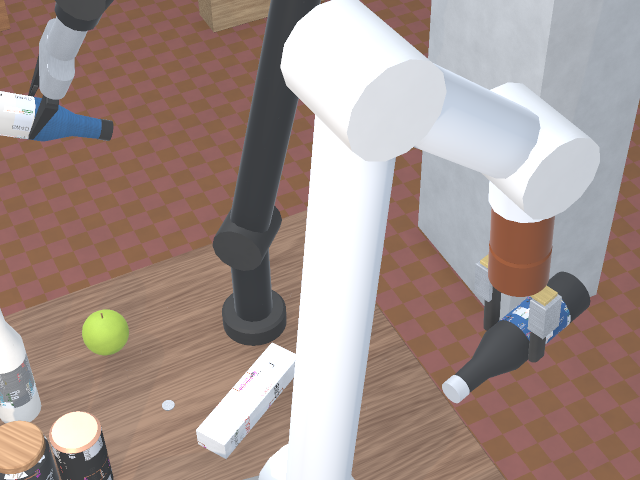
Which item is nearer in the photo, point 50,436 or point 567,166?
point 567,166

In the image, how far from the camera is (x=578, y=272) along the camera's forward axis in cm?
274.5

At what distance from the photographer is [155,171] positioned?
3211 mm

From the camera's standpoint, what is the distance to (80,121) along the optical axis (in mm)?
1632

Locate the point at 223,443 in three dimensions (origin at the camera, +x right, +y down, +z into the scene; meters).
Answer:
(-0.130, 0.275, 1.559)

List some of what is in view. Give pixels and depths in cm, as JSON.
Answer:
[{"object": "bottle", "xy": [514, 338], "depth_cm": 142.4}]

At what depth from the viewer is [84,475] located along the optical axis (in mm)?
1485

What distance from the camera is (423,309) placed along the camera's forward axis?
2.825 m

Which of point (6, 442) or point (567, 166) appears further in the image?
point (6, 442)

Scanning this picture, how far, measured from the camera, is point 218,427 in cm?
157.8

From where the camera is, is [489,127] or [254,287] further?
[254,287]

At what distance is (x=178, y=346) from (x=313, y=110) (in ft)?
2.566

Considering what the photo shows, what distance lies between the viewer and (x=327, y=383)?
48.49 inches

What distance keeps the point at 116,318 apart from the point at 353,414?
534mm

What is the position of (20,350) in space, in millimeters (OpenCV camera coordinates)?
(-401, 148, 1547)

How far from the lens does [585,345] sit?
2735 millimetres

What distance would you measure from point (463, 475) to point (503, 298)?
1.197 metres

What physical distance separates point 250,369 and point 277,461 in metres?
0.253
